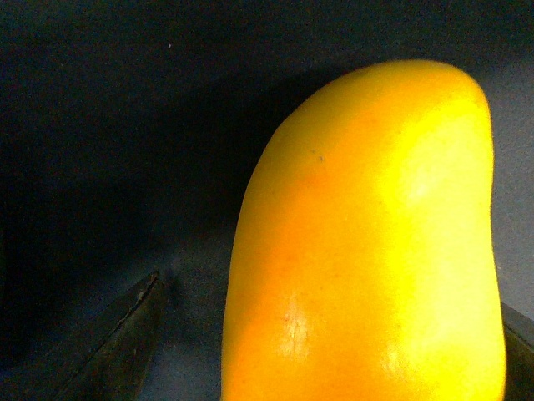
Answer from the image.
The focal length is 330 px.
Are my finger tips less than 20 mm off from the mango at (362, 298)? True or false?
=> false
